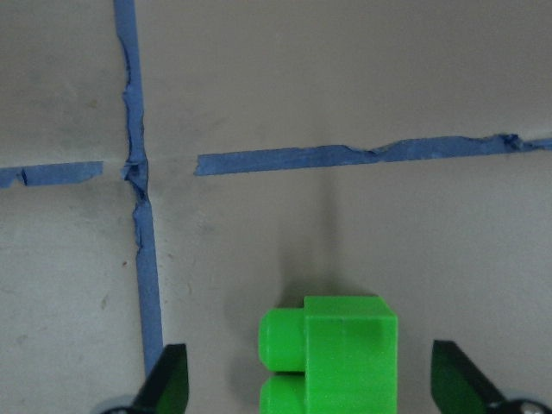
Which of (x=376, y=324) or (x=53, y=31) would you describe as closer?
(x=376, y=324)

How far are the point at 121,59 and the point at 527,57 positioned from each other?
0.191m

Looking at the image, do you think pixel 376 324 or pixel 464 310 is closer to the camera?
pixel 376 324

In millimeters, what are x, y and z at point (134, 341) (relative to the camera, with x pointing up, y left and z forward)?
(-67, 71, 200)

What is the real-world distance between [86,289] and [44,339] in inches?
1.35

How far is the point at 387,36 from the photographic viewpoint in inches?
7.38

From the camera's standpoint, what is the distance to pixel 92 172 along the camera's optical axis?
0.195m

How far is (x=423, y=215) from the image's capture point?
0.192 meters

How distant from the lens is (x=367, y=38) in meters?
0.188

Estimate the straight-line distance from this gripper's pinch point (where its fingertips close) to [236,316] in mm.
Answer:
49

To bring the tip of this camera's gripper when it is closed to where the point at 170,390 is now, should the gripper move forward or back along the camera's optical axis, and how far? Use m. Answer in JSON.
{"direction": "back", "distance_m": 0.037}

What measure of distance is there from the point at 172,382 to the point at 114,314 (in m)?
0.087

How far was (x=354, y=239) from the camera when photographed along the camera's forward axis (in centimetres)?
19.3

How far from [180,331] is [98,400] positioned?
0.056 metres

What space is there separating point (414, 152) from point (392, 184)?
1.8 cm

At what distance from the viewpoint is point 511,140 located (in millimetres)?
187

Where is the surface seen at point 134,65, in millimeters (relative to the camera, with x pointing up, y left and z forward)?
(68, 68, 192)

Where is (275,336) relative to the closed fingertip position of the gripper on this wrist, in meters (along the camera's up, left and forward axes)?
(0.003, 0.013, 0.010)

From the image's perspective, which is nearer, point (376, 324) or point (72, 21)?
point (376, 324)

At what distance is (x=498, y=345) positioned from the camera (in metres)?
0.194

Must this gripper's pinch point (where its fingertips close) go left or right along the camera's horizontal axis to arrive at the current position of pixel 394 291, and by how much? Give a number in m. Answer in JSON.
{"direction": "right", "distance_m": 0.045}

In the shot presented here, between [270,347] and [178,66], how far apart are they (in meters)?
0.135

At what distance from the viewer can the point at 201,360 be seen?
199 mm

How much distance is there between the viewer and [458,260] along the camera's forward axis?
7.58 inches

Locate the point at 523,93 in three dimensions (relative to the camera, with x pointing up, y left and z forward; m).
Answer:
(0.053, -0.115, 0.187)
